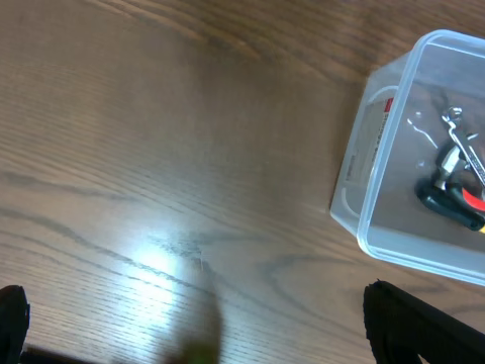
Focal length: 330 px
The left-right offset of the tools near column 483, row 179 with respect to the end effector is 0.305 m right.
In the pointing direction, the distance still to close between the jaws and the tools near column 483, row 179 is 0.252 m.
